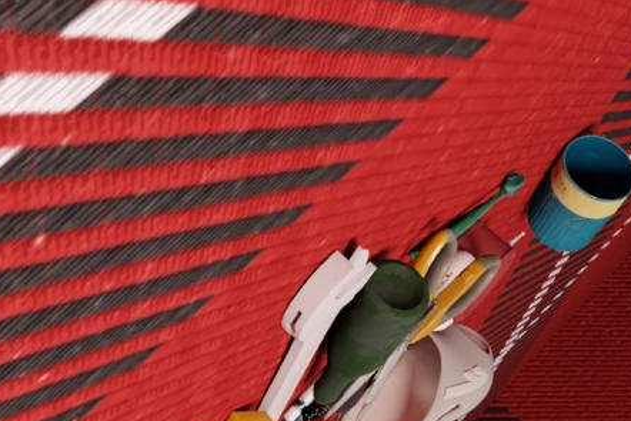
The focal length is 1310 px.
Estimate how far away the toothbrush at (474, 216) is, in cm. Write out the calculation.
Opposite edges: (414, 264), (520, 174)
Physical size parallel to the image plane: about 12.3 cm
Apparent size = sqrt((520 - 414)^2 + (264 - 174)^2) = 139 px
Distance from the camera = focal length * physical size / apparent size = 1310 * 12.3 / 139 = 115.9 cm
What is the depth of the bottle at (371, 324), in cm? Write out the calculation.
Opposite edges: (416, 271), (314, 403)
Physical size parallel to the image plane: about 13.4 cm
Apparent size = sqrt((416 - 314)^2 + (403 - 271)^2) = 167 px
Distance from the camera = focal length * physical size / apparent size = 1310 * 13.4 / 167 = 105.1 cm
